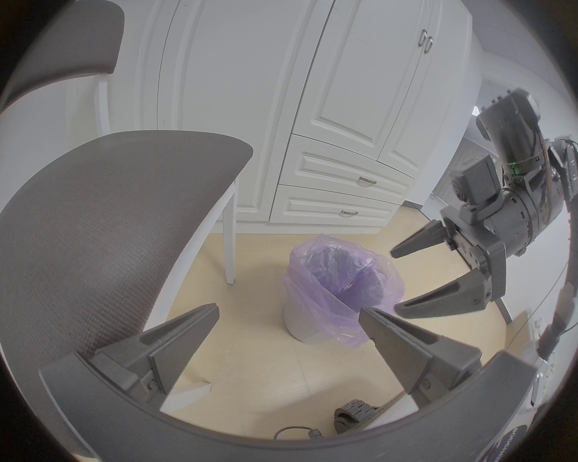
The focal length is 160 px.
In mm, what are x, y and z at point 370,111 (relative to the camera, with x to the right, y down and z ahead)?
(293, -427, 429)

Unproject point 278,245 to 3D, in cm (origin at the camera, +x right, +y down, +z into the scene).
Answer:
(-4.6, 6.3, 70.0)

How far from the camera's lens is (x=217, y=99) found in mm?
318

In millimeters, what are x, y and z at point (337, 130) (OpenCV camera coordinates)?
(168, -347, 463)

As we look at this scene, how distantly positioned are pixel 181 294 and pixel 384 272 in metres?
0.605

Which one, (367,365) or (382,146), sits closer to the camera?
(367,365)

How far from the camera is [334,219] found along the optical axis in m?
0.774

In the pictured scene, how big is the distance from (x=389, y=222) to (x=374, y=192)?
735 millimetres

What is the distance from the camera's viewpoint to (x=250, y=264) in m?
0.586

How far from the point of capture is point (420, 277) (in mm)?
789

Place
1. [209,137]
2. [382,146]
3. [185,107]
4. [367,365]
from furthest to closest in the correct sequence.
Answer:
[382,146] > [367,365] > [185,107] > [209,137]

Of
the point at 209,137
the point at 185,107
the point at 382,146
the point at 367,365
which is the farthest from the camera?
the point at 382,146

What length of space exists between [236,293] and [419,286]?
3.220 ft

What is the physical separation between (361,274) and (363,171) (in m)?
0.455

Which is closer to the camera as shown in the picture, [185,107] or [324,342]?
[185,107]

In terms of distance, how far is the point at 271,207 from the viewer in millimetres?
625

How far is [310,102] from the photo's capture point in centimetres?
38.1

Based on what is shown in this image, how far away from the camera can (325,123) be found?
17.29 inches

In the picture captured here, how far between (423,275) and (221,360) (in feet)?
3.905

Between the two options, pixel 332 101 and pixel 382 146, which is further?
pixel 382 146

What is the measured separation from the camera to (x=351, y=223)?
83.2cm

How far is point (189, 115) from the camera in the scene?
0.323m

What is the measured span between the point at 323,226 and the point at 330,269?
0.435 m
